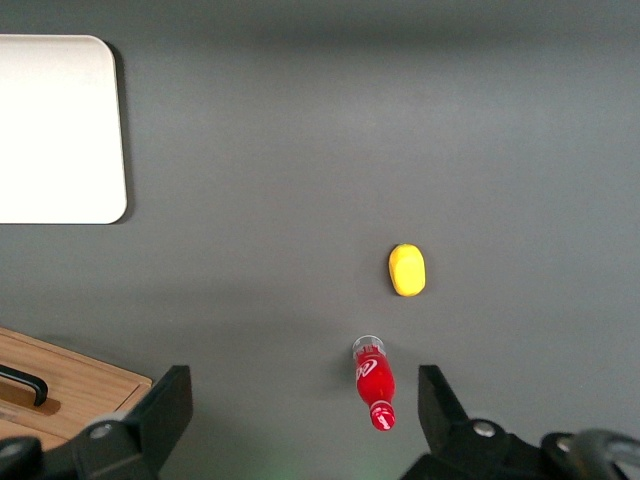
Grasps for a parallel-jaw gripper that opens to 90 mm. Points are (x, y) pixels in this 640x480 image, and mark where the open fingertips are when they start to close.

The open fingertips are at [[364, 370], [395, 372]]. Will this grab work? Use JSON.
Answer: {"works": false, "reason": "misses"}

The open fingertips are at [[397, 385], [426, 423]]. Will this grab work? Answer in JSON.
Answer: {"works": false, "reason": "misses"}

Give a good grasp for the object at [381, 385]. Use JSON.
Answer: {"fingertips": [[357, 410], [399, 394]]}

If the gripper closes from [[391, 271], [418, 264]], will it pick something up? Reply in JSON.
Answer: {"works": false, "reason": "too_narrow"}

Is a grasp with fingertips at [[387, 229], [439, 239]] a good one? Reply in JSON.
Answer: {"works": false, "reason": "misses"}

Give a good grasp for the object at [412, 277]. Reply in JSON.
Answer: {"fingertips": [[381, 270], [427, 263]]}

